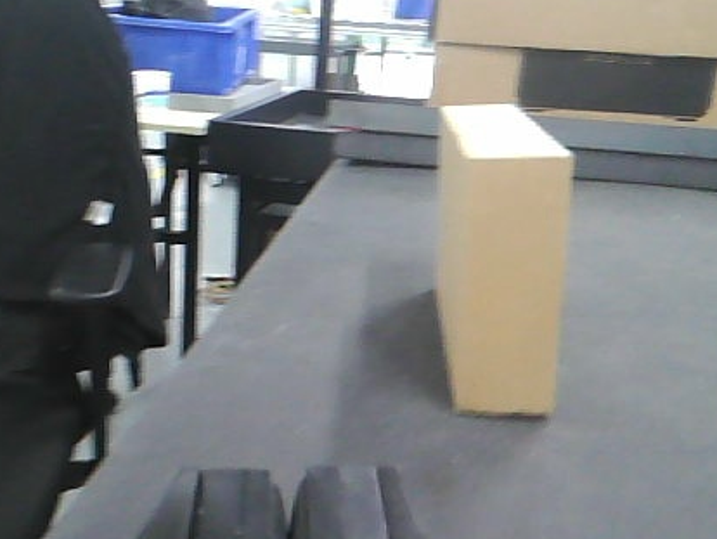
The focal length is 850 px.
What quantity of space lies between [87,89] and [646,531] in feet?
3.222

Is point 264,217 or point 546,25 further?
point 264,217

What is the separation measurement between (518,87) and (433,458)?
81.1 cm

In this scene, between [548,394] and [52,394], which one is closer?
[548,394]

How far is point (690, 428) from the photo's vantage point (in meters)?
0.515

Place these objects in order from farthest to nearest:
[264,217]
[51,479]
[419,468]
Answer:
1. [264,217]
2. [51,479]
3. [419,468]

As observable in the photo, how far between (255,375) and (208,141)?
1.163m

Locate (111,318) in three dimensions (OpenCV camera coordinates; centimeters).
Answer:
(-35.9, 7.1, 121.7)

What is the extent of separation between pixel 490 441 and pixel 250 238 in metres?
1.344

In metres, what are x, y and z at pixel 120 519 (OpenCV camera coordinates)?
(-0.109, 0.115, 0.384)

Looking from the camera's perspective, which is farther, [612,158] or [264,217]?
[264,217]

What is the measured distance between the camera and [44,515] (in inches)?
38.39

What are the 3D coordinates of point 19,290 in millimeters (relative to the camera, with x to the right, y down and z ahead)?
(-465, 29, 1139)

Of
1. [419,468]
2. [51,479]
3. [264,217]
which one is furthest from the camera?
[264,217]

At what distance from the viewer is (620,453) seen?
0.479 metres

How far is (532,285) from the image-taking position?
1.581ft

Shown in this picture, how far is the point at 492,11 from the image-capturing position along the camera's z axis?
1141mm

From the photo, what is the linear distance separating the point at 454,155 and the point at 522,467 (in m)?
0.193

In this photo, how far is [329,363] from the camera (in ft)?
1.843

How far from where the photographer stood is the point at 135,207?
1.249 m

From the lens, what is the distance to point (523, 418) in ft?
1.665

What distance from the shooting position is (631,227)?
95.1cm

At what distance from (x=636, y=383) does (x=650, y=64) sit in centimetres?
70.4
